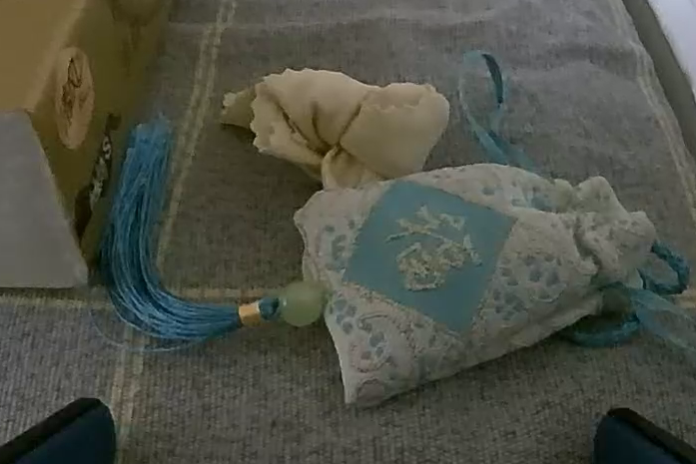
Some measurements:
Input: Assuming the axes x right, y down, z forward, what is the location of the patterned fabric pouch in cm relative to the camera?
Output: (1.9, 0.6, 15.2)
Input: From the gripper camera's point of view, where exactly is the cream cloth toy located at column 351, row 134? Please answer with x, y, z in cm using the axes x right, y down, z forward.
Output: (-0.2, -2.5, 17.4)
